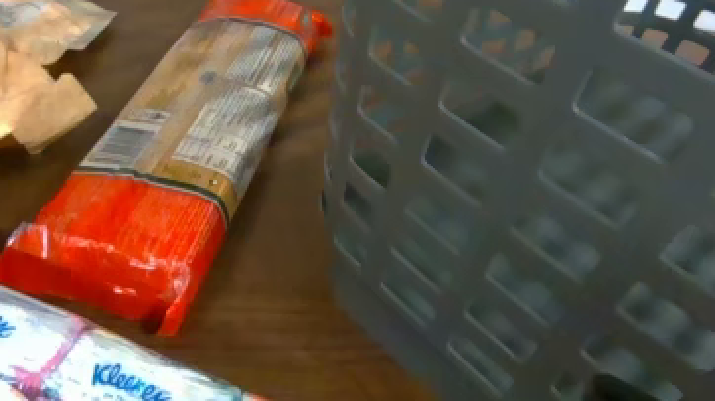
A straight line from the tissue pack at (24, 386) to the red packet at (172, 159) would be 16.3 centimetres long.
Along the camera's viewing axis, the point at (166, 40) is 45.0 centimetres out.
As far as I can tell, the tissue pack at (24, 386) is 16.8 centimetres from the camera.
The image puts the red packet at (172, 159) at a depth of 31.4 centimetres.
